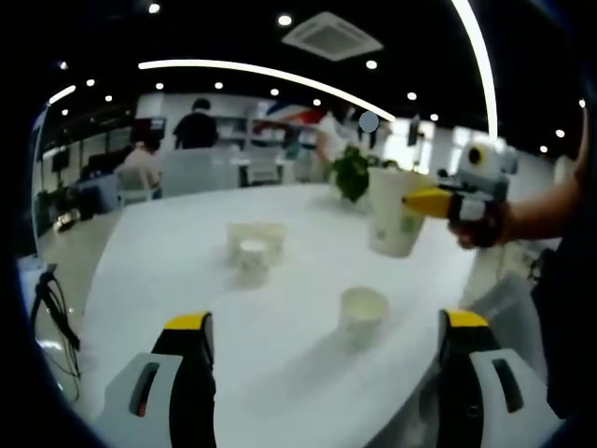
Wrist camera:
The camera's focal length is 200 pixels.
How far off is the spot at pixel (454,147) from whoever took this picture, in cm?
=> It's roughly 419.1 cm from the lens.
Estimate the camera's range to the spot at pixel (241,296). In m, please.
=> Somewhere near 0.344 m.
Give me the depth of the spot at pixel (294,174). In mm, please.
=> Depth: 3063 mm.
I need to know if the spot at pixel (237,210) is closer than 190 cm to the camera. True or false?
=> true
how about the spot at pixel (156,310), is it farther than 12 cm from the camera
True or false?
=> true
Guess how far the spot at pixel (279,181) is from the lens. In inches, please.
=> 123.9 in from the camera.
